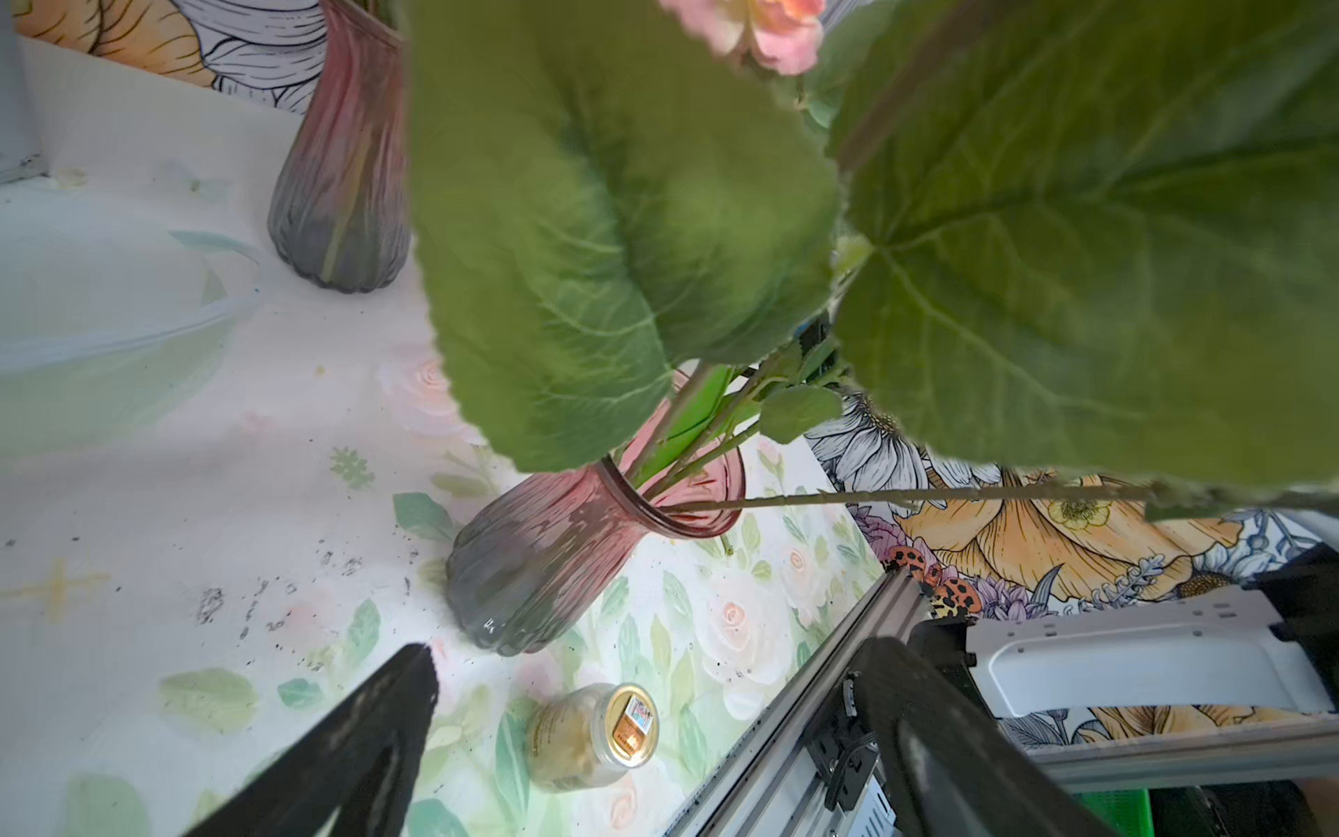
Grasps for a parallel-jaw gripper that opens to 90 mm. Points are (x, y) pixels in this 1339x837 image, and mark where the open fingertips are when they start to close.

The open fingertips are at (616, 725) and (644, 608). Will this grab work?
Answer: No

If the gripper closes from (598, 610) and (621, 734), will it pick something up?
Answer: No

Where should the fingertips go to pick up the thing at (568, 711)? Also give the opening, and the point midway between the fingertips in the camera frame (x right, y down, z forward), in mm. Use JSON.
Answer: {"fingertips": [[589, 665], [610, 808]], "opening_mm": 69, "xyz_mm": [-34, 185, 283]}

